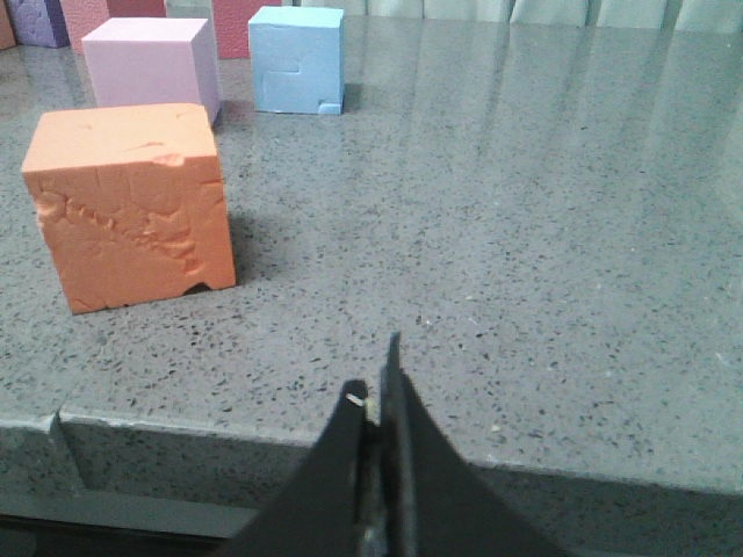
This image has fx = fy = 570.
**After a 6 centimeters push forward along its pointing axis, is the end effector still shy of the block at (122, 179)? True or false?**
True.

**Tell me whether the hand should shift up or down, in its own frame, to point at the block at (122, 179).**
Up.

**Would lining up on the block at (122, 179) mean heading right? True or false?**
False.

